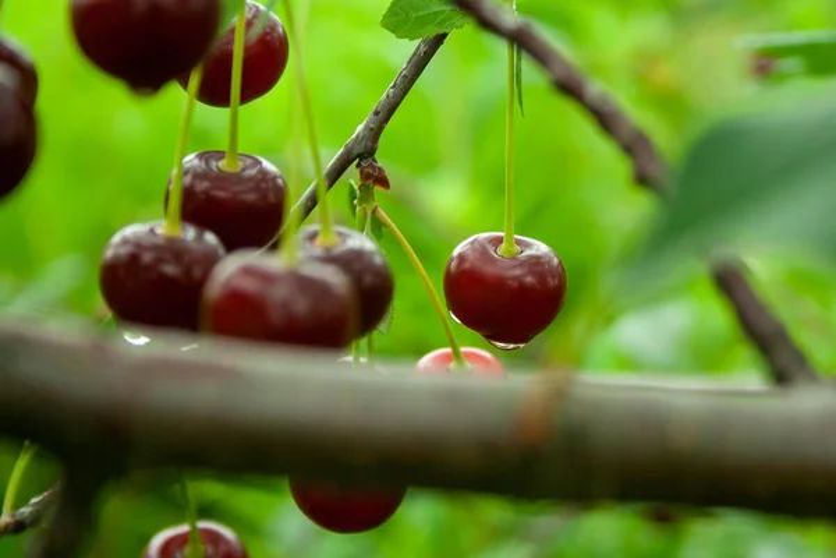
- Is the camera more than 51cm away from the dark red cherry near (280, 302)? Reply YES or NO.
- NO.
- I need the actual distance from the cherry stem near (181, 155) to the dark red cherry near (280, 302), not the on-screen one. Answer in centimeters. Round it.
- 4cm.
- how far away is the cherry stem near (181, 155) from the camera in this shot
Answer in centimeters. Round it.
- 29cm.
